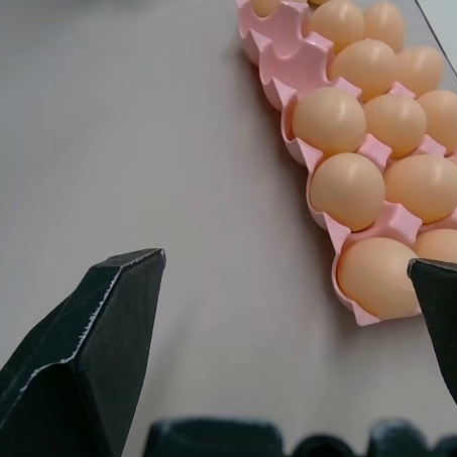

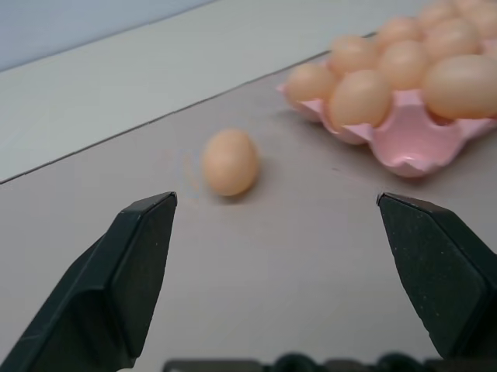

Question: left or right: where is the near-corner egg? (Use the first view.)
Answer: right

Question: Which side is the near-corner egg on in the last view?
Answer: right

